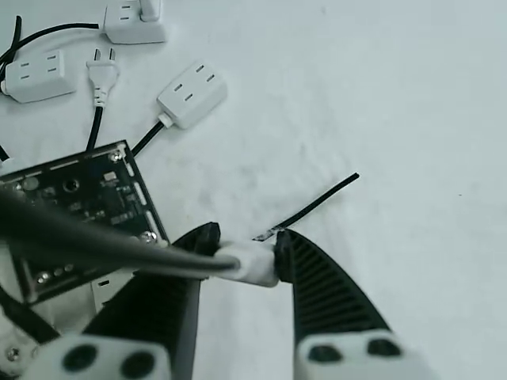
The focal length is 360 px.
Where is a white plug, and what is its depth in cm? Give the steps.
Location: (40, 77)
Opposite edges: (31, 55), (42, 99)
Span in pixels = √((42 − 31)² + (99 − 55)²) = 45 px
Real span ≈ 3.3 cm
Depth = focal length × real span ÷ span in pixels = 360 × 3.3 ÷ 45 = 26.4 cm
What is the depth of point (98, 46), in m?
0.302
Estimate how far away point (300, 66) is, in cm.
28.3
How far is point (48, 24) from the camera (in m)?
0.317
